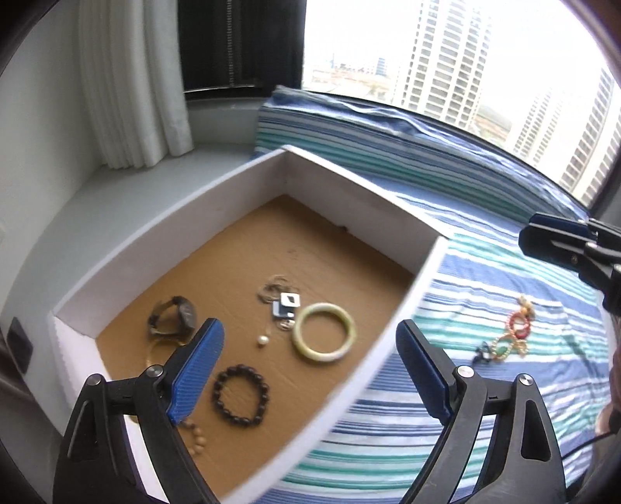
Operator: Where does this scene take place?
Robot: It is indoors beside a window, with striped fabric covering the surface below it.
Operator: Between the surface at 306,268 and the surface at 377,119, how much farther out is the latter? Round it. Answer in a sentence.
Robot: The surface at 377,119 is more remote from the camera than the surface at 306,268 by 11 cm.
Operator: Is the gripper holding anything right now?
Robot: No, its jaws look empty.
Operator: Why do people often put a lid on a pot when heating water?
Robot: A lid keeps heat and steam in, so the water boils sooner and uses less energy.
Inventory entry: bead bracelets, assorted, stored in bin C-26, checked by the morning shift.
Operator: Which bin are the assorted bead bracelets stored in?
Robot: They are stored in bin C-26.
Operator: How much distance separates the camera from the surface at 369,259? Round it. Answer in a sentence.
Robot: Relative to the camera, the surface at 369,259 sits at a depth of 35 cm.
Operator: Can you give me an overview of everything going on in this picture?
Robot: A white open box with a brown base holds several pieces that look like jewellery, including a pale green ring-shaped bangle and a dark beaded bracelet. More small colourful items lie to the right on blue, green and white striped cloth. Tall buildings show through the window behind, and dark gripper parts with blue pads reach in from the front.
